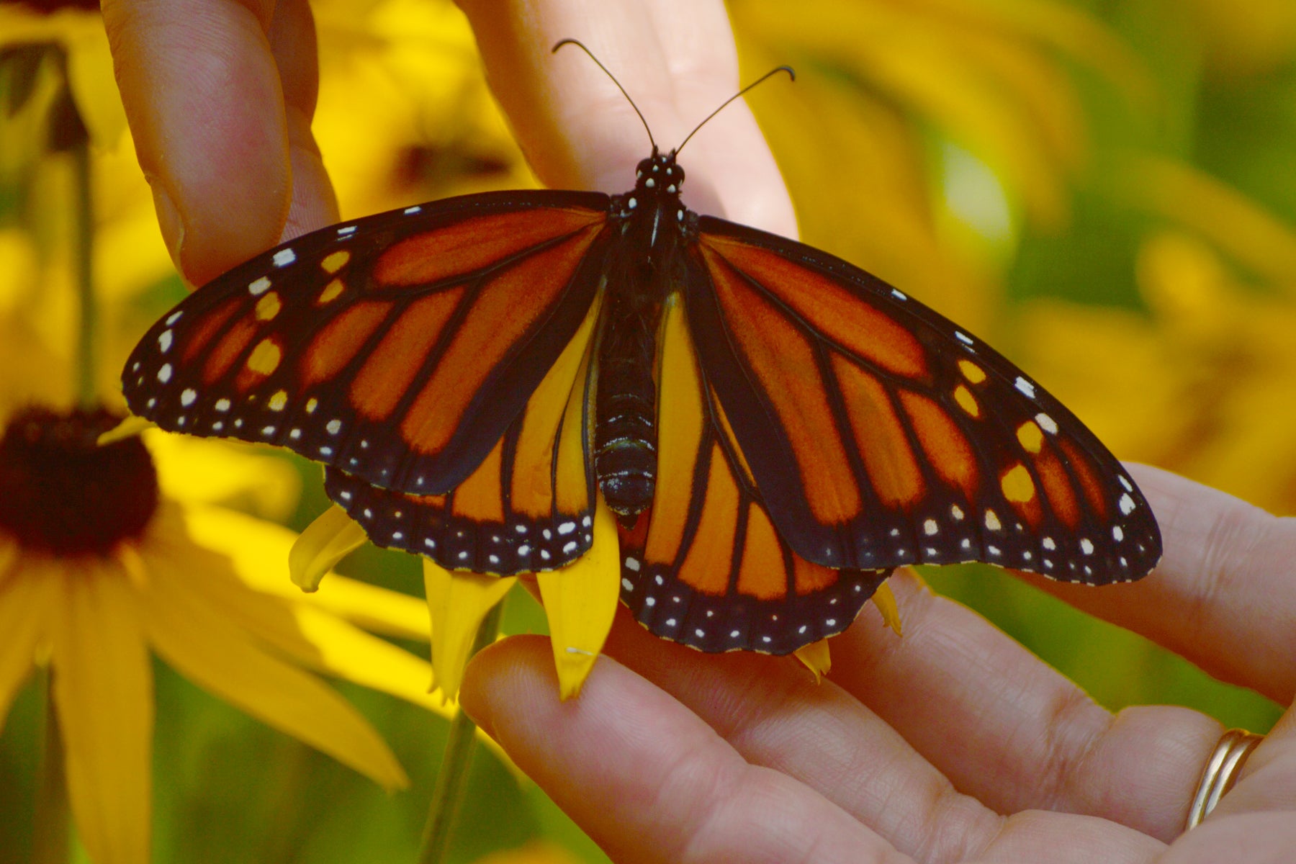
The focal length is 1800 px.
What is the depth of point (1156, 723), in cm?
18.2
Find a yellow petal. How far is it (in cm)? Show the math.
Position in the image: (294, 606)
Opposite edges: (157, 536), (510, 762)
Size in the image = sqrt((510 - 157)**2 + (762 - 536)**2) = 419 px
Real size ~ 4.2 cm
Depth = focal length * real size / size in the image = 1800 * 4.2 / 419 = 18.0 cm
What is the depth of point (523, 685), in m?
0.156
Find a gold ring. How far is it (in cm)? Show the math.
Position in the image: (1221, 772)
Opposite edges: (1185, 829), (1245, 731)
Size in the image = sqrt((1245 - 1185)**2 + (829 - 731)**2) = 115 px
Real size ~ 1.1 cm
Depth = focal length * real size / size in the image = 1800 * 1.1 / 115 = 17.2 cm
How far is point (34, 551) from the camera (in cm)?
18.0
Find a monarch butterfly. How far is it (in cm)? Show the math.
Position in the image: (644, 406)
Opposite edges: (162, 320), (1150, 515)
Size in the image = sqrt((1150 - 162)**2 + (515 - 320)**2) = 1007 px
Real size ~ 9.1 cm
Depth = focal length * real size / size in the image = 1800 * 9.1 / 1007 = 16.3 cm
